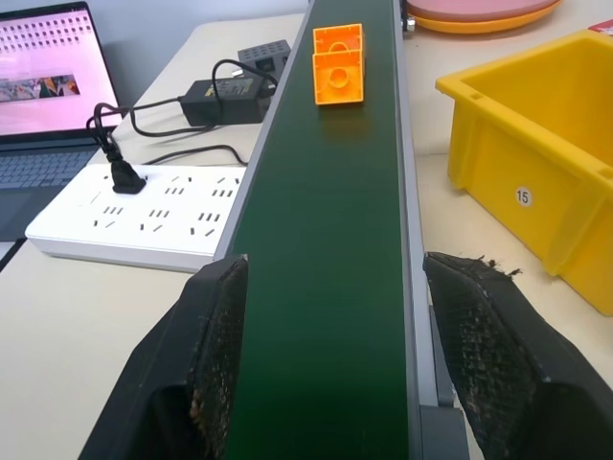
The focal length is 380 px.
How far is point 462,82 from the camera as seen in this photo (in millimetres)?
241

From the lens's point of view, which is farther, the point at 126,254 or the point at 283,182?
the point at 126,254

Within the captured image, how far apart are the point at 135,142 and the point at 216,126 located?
0.094m

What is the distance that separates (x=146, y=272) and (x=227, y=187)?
8.8cm

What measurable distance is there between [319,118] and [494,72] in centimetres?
12.0

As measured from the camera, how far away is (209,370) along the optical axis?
0.213 ft

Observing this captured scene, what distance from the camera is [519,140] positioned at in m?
0.200

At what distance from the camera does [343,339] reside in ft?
0.466

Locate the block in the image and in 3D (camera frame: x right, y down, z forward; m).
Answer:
(337, 64), at (0.020, -0.107, 0.240)

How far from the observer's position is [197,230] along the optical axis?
0.873 feet

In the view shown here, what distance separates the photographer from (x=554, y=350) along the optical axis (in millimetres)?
61

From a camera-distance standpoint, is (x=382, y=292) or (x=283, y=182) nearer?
(x=382, y=292)

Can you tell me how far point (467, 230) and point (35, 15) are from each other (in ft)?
2.841

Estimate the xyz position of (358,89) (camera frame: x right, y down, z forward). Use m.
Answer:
(0.035, -0.094, 0.250)

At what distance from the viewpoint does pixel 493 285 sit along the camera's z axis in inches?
2.92

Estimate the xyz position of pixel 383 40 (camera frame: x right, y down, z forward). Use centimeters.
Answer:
(6.7, -16.7, 32.7)

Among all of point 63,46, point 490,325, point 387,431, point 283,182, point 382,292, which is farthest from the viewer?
point 63,46

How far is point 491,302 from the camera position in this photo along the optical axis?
0.070m
